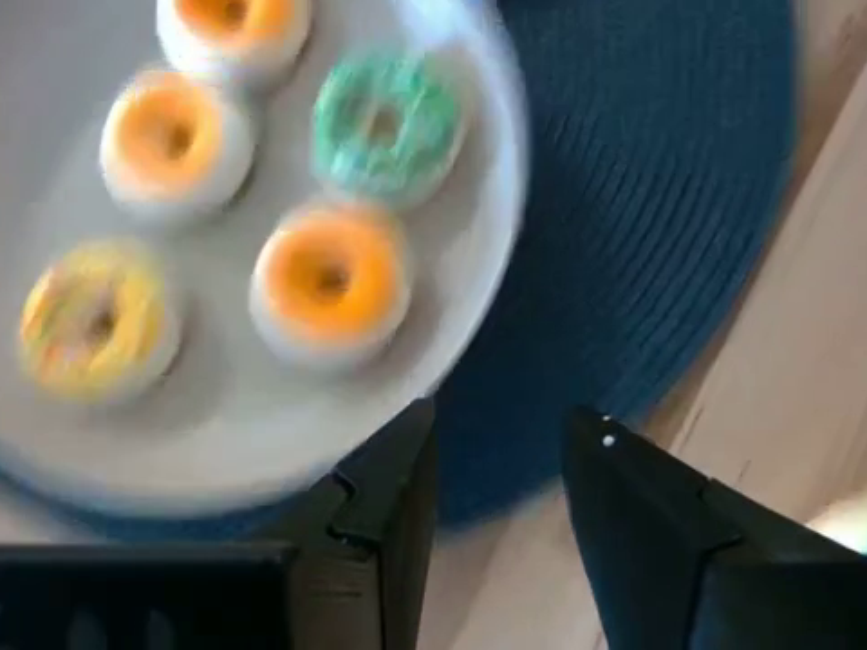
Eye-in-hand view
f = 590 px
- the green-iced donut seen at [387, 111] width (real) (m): 0.046
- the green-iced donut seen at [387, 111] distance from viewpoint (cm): 18.2
